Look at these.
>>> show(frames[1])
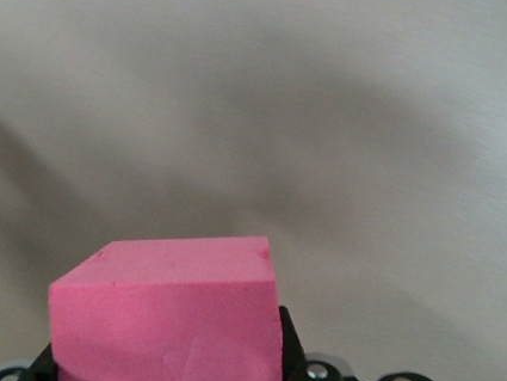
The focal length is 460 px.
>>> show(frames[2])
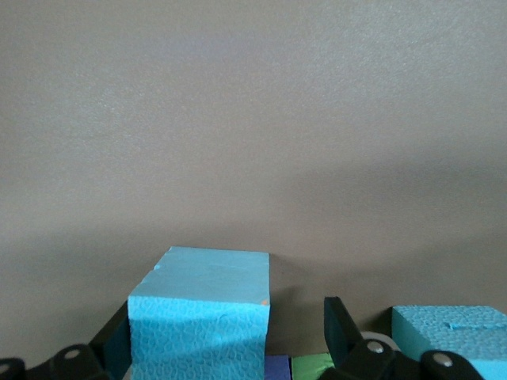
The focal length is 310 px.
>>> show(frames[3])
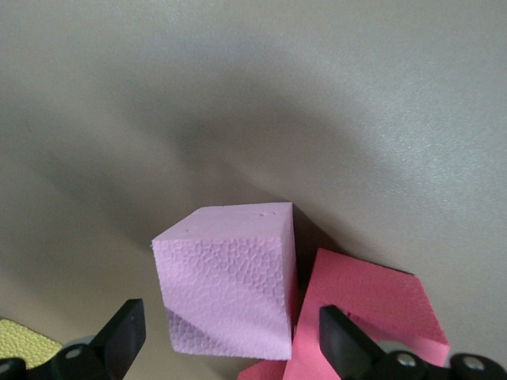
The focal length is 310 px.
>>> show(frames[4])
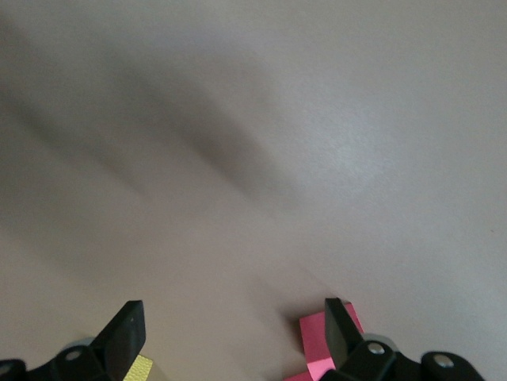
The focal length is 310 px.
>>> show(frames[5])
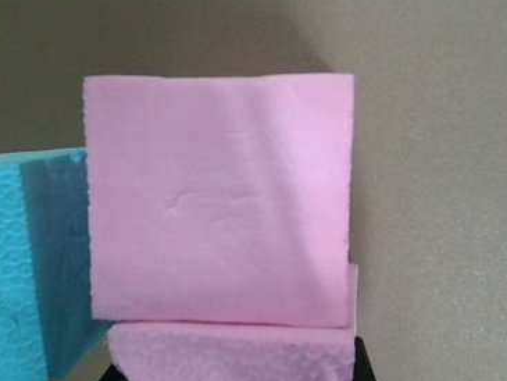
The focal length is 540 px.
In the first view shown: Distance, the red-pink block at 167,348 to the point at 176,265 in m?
That's roughly 0.024 metres.
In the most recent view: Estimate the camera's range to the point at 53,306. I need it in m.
Roughly 0.140 metres.
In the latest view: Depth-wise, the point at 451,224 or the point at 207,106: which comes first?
The point at 207,106 is closer.
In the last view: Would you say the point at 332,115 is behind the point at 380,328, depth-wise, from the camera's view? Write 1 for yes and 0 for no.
0
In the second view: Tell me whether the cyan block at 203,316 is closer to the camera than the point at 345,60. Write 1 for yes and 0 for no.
1
